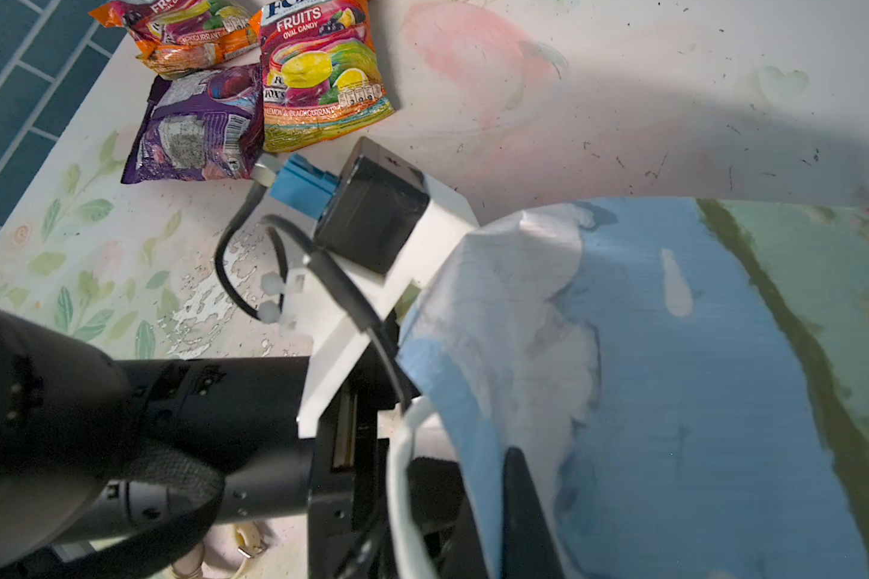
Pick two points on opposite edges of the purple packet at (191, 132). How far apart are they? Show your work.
True size ≈ 10.0 cm
Endpoints: (189, 75), (194, 180)
Size in the image = sqrt((194 - 189)^2 + (180 - 75)^2) = 105 px
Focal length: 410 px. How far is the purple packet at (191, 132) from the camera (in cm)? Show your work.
Depth = focal length * true size / size in the image = 410 * 10.0 / 105 = 39.0 cm
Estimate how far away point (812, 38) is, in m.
0.314
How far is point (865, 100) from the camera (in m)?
0.295
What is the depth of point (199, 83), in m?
0.391
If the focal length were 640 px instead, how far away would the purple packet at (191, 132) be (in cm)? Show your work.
Depth = focal length * true size / size in the image = 640 * 10.0 / 105 = 61.0 cm
